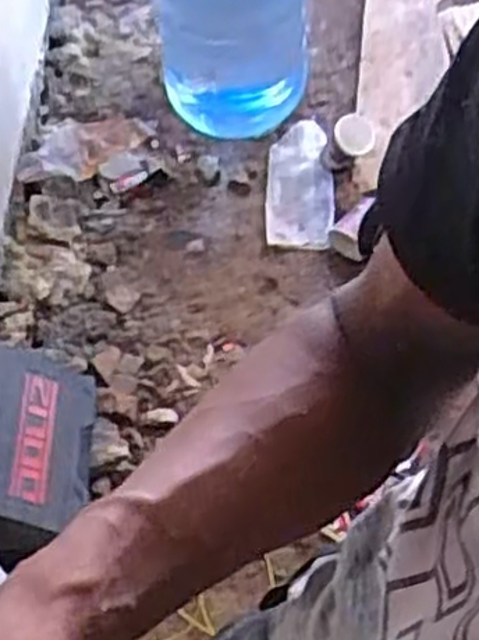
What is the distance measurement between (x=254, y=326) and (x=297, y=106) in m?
0.436

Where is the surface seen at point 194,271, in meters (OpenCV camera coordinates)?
(-0.079, -0.082, 1.722)

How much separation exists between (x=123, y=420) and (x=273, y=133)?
62.5 centimetres

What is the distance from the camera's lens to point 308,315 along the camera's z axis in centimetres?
44.6

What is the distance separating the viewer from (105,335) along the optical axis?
1638 millimetres

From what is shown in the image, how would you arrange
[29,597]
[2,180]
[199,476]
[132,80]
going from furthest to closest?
[132,80] → [2,180] → [199,476] → [29,597]

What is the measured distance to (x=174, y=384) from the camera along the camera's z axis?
1581 millimetres

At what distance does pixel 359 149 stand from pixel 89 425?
26.38 inches

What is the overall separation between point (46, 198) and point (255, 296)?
402 millimetres

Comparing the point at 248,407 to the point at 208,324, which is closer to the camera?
the point at 248,407

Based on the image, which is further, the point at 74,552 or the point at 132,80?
the point at 132,80

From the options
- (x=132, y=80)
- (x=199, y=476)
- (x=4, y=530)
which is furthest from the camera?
(x=132, y=80)

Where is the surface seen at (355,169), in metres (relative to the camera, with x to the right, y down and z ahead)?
(0.199, -0.255, 1.736)

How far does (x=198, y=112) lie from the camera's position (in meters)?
1.793

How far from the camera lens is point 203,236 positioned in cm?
175.4

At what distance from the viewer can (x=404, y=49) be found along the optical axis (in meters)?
1.903

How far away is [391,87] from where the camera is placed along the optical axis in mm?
1871

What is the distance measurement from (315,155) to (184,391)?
20.92 inches

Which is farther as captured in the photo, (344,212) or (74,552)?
(344,212)

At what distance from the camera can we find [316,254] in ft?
5.683

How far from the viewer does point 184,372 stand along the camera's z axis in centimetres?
160.0

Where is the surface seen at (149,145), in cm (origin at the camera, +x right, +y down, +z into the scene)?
(-16.6, -31.5, 184.4)

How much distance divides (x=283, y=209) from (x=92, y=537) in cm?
145.4
